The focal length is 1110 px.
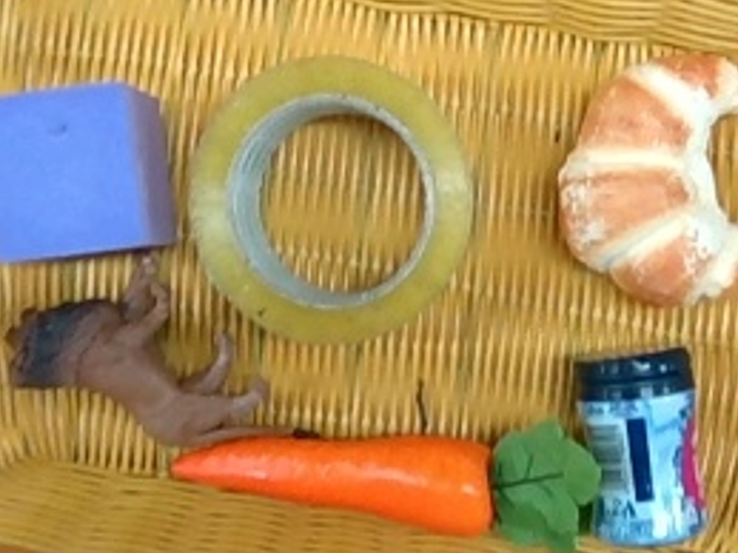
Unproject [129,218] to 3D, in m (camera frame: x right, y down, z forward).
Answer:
(-0.091, -0.021, 0.441)

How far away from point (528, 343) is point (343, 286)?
0.282ft

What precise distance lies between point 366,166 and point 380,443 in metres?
0.120

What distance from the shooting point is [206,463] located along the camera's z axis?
1.591 ft

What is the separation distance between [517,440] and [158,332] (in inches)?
6.48

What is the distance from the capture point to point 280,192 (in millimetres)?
498

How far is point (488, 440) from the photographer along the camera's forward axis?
0.487 metres

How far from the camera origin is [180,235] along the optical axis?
500mm

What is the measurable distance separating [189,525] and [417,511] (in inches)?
3.90

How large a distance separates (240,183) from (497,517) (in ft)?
0.568

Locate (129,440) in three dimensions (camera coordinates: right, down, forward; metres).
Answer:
(-0.108, 0.075, 0.504)

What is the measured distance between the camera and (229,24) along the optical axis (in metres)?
0.494

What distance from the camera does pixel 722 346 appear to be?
47.0 cm

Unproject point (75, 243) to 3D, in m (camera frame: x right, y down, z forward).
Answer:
(-0.112, -0.011, 0.441)

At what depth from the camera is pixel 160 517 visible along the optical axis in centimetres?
47.9

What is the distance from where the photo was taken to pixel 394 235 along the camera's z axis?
0.492 meters

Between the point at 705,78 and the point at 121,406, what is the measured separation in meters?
0.278

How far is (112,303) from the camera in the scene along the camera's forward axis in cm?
49.1
